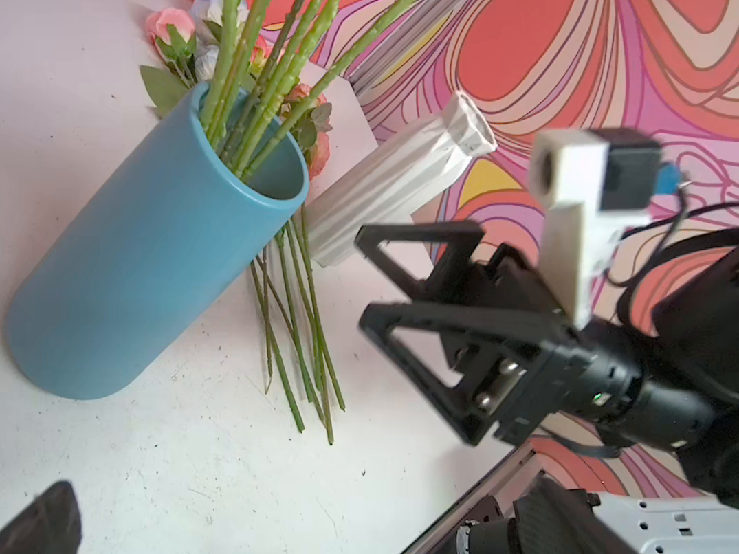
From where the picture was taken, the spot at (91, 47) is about 43 cm away.
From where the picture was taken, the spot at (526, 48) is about 81 cm away.
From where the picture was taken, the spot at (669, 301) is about 29 cm away.
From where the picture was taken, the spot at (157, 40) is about 49 cm away.
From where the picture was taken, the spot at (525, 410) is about 24 cm away.
